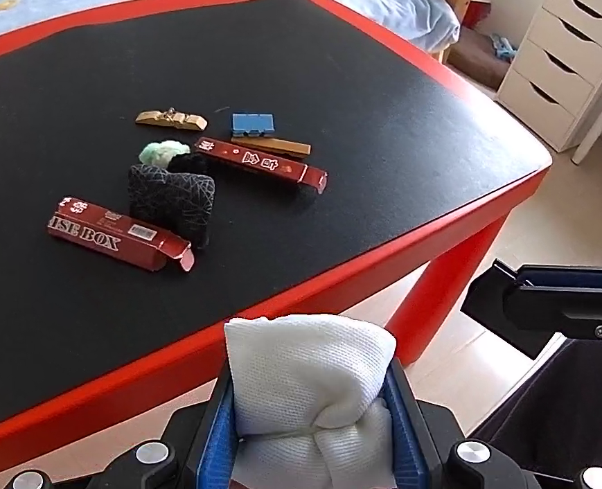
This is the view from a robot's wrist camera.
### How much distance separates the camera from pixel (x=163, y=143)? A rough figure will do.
Roughly 28 centimeters from the viewpoint.

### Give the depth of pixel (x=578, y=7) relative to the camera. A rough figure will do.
Close to 107 centimeters.

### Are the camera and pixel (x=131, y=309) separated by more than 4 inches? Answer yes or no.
Yes.

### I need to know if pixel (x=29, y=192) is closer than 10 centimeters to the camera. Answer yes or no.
No.

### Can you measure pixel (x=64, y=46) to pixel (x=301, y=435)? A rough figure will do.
Somewhere around 49 centimeters.

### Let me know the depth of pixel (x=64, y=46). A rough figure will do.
The depth is 40 centimeters.

